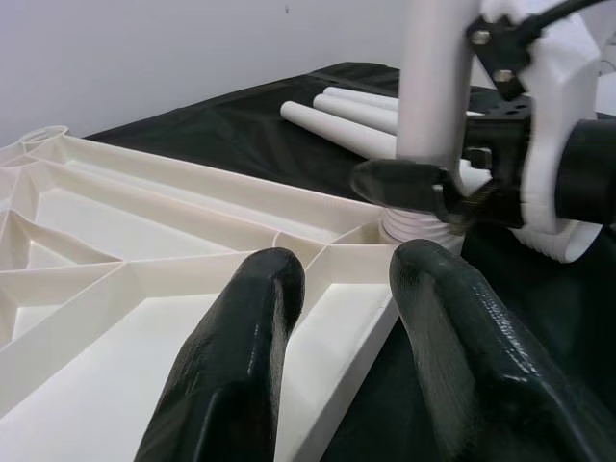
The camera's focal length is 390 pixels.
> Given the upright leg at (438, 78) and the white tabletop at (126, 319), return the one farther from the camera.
The white tabletop is the more distant one.
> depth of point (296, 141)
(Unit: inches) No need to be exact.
Roughly 17 inches.
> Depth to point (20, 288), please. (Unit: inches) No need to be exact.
Close to 8 inches.
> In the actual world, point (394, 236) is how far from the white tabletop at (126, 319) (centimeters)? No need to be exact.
16 centimeters or so.
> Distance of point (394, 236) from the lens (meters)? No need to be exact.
Depth: 0.22 meters.
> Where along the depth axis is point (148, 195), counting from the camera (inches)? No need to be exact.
I'd estimate 12 inches.
